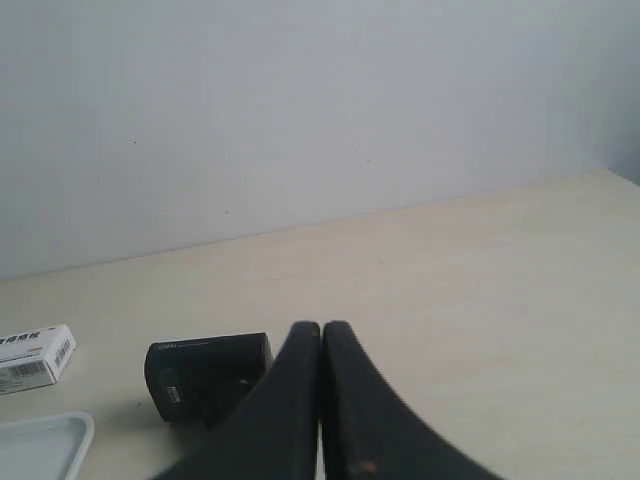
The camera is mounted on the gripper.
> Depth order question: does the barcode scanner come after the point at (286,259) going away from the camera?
no
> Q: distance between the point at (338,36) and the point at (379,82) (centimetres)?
around 7.7 cm
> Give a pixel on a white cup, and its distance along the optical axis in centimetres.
There isn't a white cup in this view.
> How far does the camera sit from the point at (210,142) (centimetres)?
around 65.5 cm
